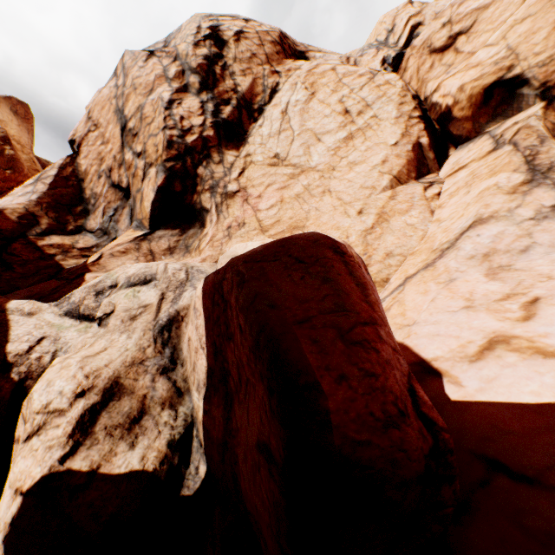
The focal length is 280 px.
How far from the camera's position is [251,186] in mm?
14266

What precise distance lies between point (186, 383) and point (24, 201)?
20508 mm

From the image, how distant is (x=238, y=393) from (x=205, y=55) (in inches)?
838

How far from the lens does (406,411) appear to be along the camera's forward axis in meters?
2.11

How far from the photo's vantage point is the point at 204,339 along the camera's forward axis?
4.12m

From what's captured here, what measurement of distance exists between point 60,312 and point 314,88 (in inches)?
689

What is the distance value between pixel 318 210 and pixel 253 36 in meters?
15.0

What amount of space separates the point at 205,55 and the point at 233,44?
223cm

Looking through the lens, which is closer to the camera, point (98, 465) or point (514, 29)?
point (98, 465)

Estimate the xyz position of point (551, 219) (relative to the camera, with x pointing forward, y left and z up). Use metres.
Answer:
(7.06, -6.96, 1.47)

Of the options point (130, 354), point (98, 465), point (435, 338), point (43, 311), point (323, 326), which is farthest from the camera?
point (43, 311)

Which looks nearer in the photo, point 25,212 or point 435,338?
point 435,338

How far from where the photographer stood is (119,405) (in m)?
4.46

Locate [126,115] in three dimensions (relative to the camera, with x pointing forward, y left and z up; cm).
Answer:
(1812, 988, 1056)

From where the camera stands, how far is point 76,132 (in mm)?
21406

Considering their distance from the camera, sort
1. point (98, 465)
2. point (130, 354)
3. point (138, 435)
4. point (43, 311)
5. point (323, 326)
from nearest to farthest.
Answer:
point (323, 326) → point (98, 465) → point (138, 435) → point (130, 354) → point (43, 311)

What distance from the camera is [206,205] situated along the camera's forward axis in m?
15.0

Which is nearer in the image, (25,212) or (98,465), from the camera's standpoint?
(98,465)

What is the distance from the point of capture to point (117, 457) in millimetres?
4020

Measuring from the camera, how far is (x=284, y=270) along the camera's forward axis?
9.61 ft

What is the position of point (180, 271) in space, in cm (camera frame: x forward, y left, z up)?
(614, 214, 12)

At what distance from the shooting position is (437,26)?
51.1 ft

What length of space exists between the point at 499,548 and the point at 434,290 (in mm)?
5275
